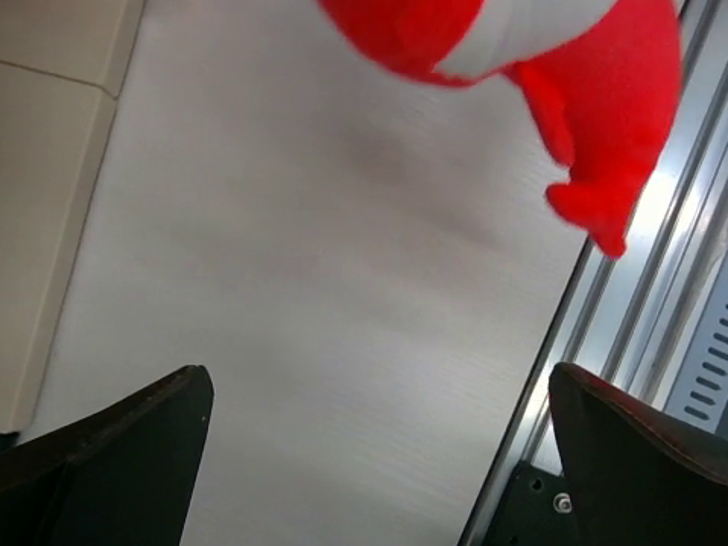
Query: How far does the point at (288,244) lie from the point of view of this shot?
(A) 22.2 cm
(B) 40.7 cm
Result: B
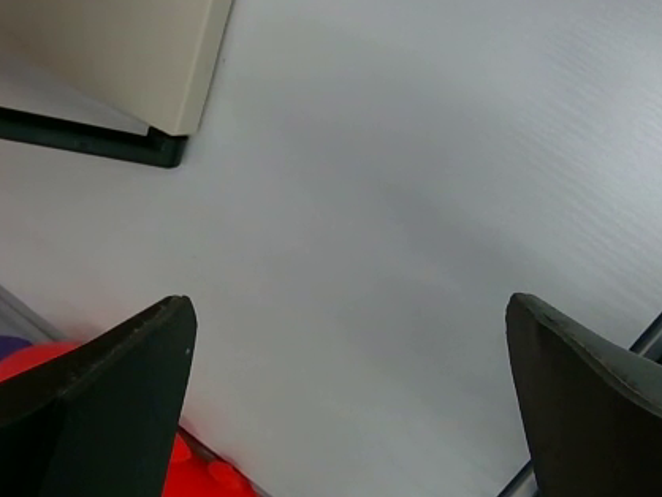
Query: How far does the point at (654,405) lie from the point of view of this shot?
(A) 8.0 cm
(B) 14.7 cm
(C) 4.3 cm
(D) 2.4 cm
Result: A
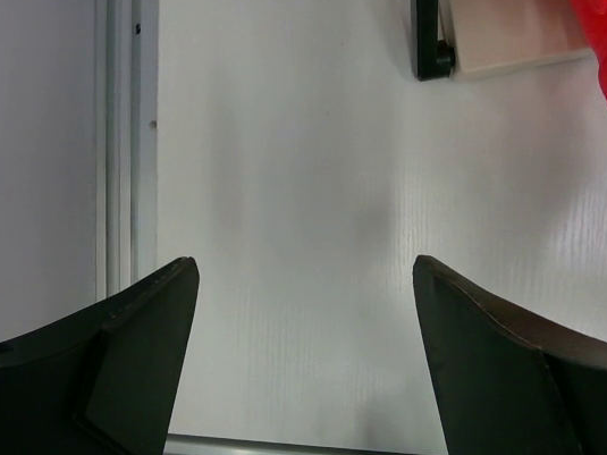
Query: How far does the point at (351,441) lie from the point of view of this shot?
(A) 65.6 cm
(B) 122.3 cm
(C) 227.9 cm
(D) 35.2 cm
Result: D
